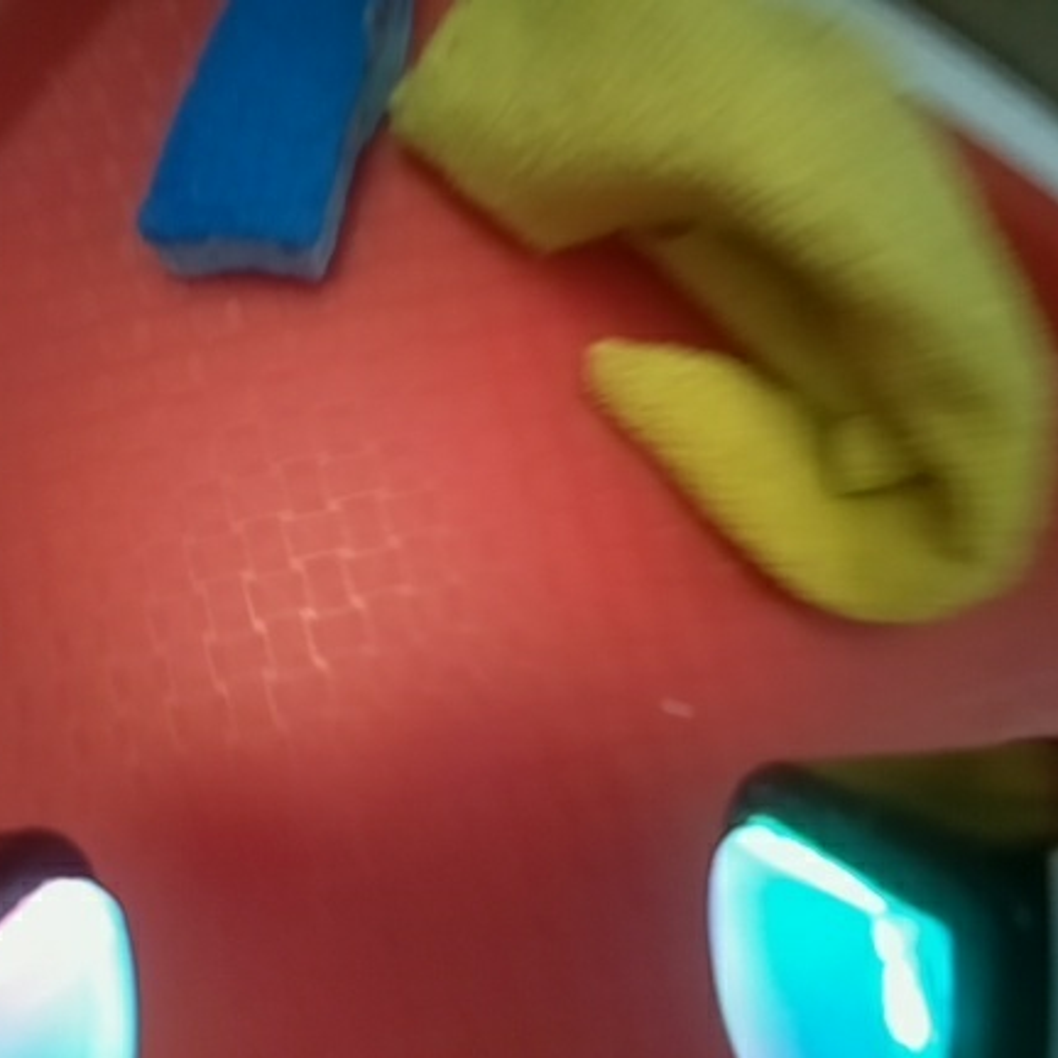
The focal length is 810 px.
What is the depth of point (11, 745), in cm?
12.9
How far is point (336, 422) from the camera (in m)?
0.14
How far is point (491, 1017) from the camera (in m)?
0.13
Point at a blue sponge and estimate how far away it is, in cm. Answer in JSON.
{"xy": [273, 135], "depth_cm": 13.1}
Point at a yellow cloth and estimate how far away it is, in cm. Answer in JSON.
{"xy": [829, 368], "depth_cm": 12.3}
